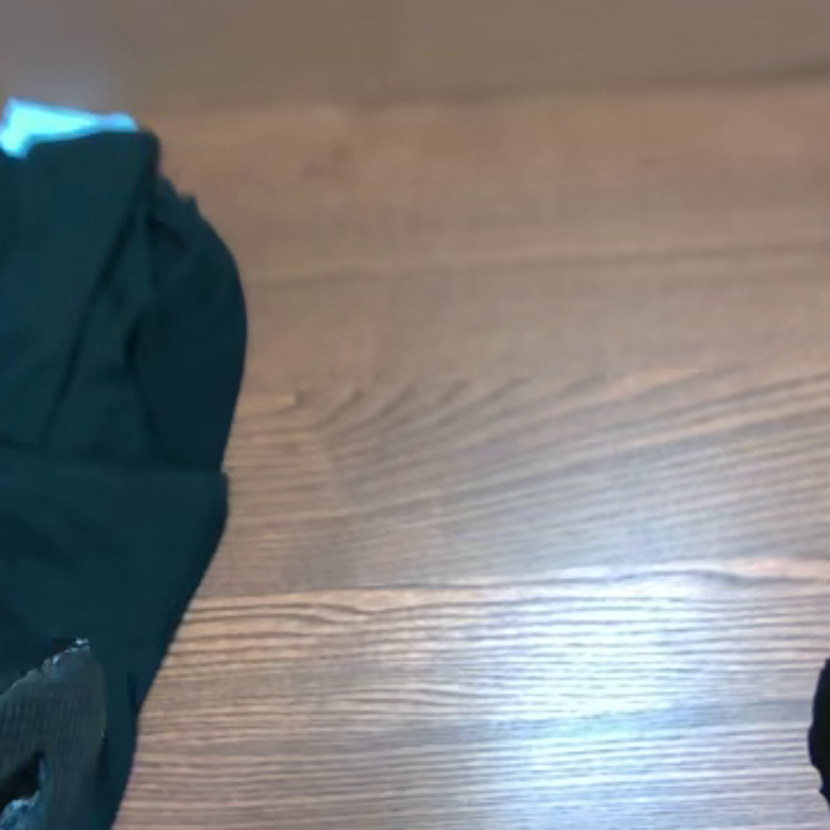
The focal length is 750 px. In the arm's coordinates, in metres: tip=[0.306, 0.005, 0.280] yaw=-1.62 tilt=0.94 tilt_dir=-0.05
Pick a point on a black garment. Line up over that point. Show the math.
Black garment: at (40, 545)
Where the gripper would land: (457, 772)
Gap right in the image ≈ -0.214 m
Gap up in the image ≈ 0.103 m
Image right, in the arm's axes = (cos(yaw), sin(yaw)) = (cos(-1.62), sin(-1.62)) = (-0.049, -0.999)
Image up, in the arm's axes = (-sin(yaw), cos(yaw)) = (0.999, -0.049)
Move = gap right · image right + gap up · image up = -0.214 · (-0.049, -0.999) + 0.103 · (0.999, -0.049) = (0.113, 0.209) m
Goal = tip + move = (0.306, 0.005) + (0.113, 0.209) = (0.419, 0.214) m
Distance to move = √(0.113² + 0.209²) = 0.238 m
Already lined up (within 0.02 m)? 0.238 ≥ 0.02, so no
